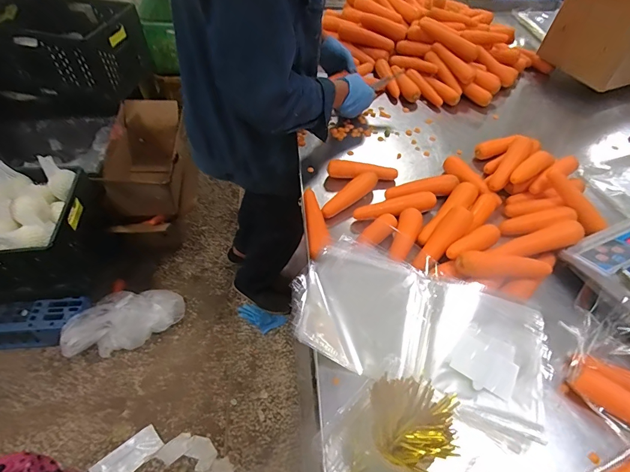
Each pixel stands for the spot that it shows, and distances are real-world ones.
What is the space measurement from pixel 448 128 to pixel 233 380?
1.12 m

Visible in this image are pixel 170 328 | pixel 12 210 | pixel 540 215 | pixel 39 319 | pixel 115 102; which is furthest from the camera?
pixel 115 102

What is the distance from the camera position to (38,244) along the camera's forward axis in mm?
1144

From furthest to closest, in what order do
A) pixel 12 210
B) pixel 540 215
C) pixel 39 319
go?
pixel 39 319
pixel 12 210
pixel 540 215

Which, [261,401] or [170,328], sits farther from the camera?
[170,328]

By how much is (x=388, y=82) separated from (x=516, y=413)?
0.85 meters

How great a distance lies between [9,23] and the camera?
135.4 centimetres

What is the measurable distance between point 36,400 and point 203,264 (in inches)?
28.90

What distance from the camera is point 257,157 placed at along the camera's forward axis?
2.932 feet

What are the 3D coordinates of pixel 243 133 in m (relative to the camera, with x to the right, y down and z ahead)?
(-0.162, -0.231, 0.845)

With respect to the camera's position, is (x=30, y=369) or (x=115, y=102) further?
(x=115, y=102)

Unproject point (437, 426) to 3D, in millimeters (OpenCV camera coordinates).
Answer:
(152, 238, 465)

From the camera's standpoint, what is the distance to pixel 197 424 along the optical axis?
4.182ft

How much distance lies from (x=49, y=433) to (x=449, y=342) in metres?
1.33

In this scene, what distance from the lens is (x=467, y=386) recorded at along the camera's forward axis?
0.56 meters

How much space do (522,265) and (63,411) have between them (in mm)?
1462

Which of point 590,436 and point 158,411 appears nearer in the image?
point 590,436

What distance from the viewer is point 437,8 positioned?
3.907 feet

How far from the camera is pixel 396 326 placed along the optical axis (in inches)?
24.16

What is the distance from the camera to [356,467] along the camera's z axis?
1.631ft

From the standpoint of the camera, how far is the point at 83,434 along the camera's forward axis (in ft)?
4.01

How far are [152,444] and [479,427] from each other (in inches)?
44.01

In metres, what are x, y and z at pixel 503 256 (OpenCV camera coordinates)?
(0.326, 0.036, 0.644)
